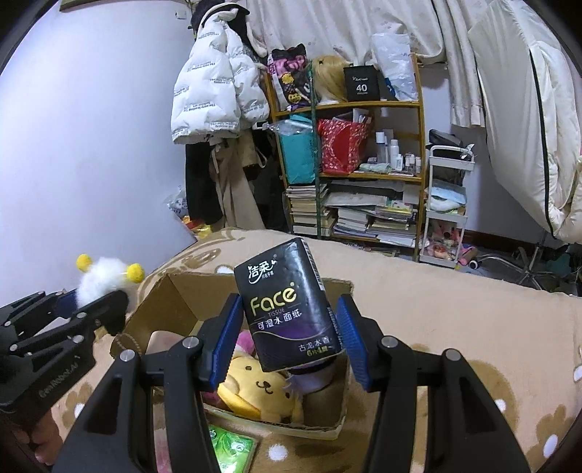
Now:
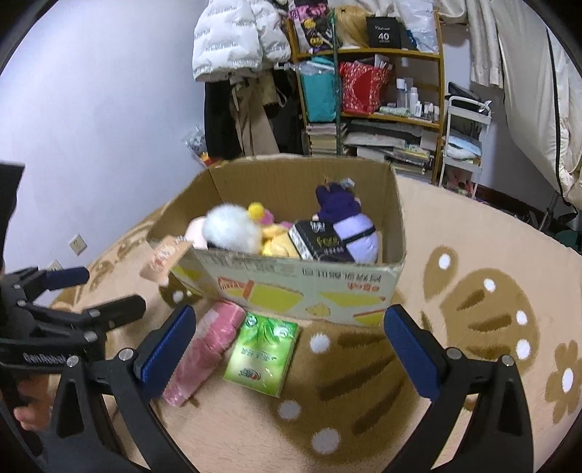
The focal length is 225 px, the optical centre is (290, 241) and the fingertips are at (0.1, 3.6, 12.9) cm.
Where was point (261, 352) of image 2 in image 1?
[220, 462]
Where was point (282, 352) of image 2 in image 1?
[239, 463]
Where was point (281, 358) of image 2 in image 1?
[238, 468]
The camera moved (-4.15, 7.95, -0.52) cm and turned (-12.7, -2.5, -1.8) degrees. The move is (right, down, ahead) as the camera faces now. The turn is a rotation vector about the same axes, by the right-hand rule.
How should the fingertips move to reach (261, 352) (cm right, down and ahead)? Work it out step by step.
Same point in image 1: (220, 462)
Lens distortion: too large to triangulate
Estimated depth ~ 18.2 cm
Right of the camera ~ -2.6 cm
Down from the camera ~ 9.9 cm
From the fingertips = (right, down, depth) - fingertips = (-2.6, 9.9, 18.2) - (0.1, 3.6, 12.9) = (-2.7, 6.3, 5.3) cm
Between the fingers? no
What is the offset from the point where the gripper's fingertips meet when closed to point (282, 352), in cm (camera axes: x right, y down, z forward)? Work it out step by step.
Same point in image 1: (239, 463)
Lens distortion: too large to triangulate
Estimated depth ~ 18.2 cm
Right of the camera ~ -0.7 cm
Down from the camera ~ 9.8 cm
From the fingertips = (right, down, depth) - fingertips = (-0.7, 9.8, 18.2) - (0.1, 3.6, 12.9) = (-0.8, 6.2, 5.3) cm
Between the fingers? no
